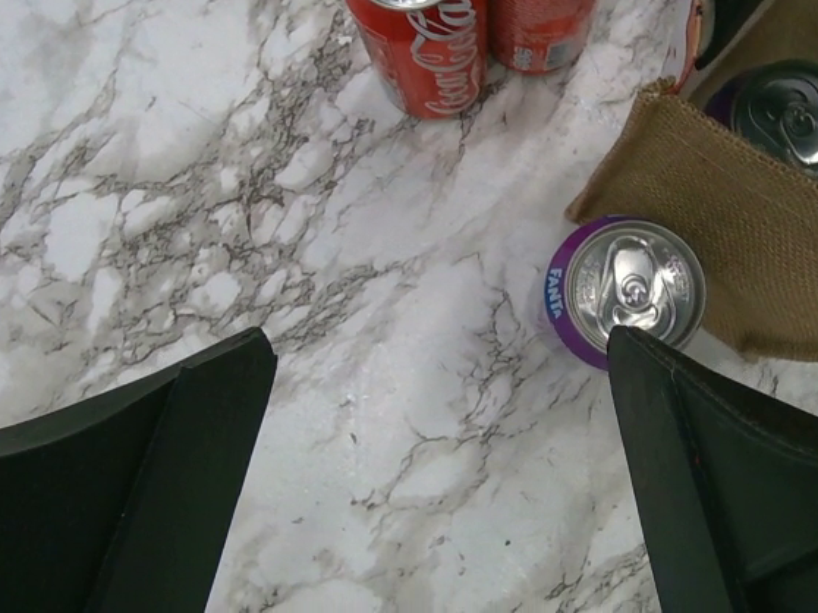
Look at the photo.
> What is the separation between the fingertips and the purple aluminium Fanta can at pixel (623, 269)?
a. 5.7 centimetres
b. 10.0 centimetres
b
